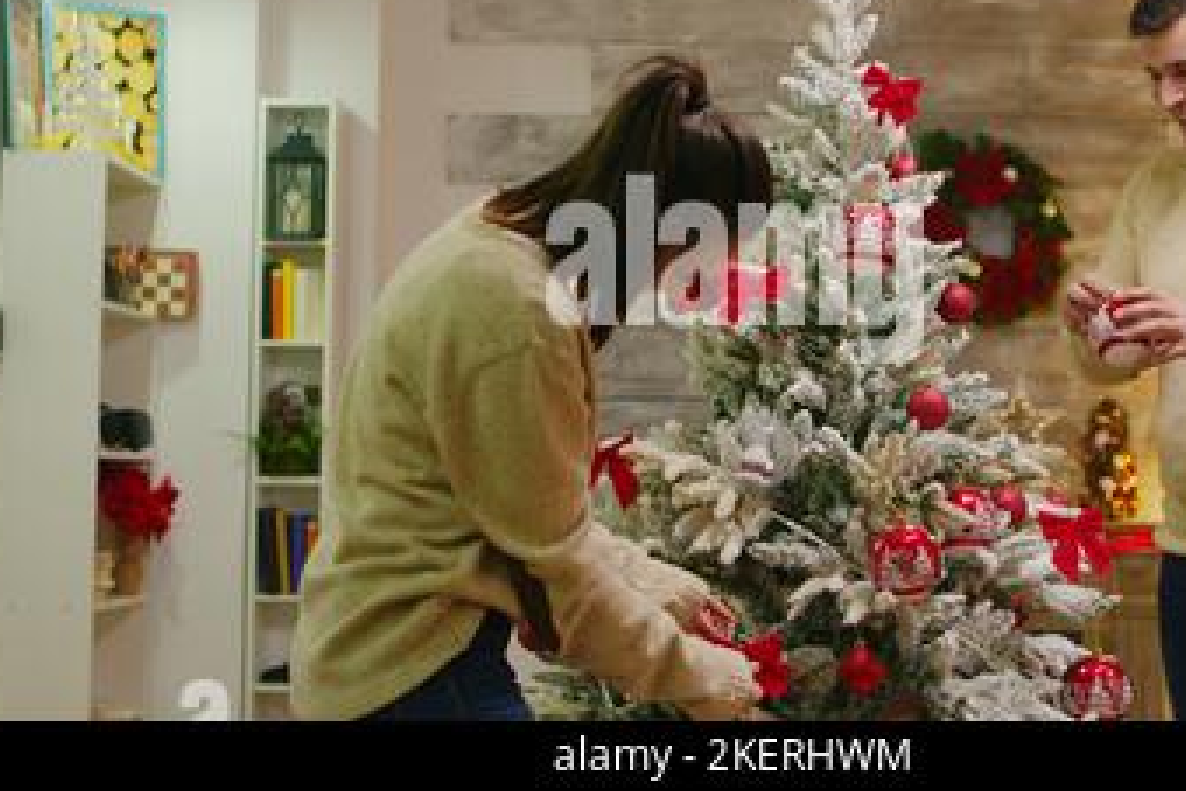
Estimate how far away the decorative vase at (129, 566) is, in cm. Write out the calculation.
Edge pixels: (135, 537), (125, 596)
Physical size ≈ 13.4 cm
Size in pixels = √((135 - 125)² + (596 - 537)²) = 60 px
Focal length ≈ 2130 px
Distance = focal length × physical size / size in pixels = 2130 × 13.4 / 60 = 475.7 cm
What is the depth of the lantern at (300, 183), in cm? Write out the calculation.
Edge pixels: (299, 124), (298, 241)
Physical size ≈ 28.0 cm
Size in pixels = √((299 - 298)² + (241 - 124)²) = 117 px
Distance = focal length × physical size / size in pixels = 2130 × 28.0 / 117 = 509.7 cm
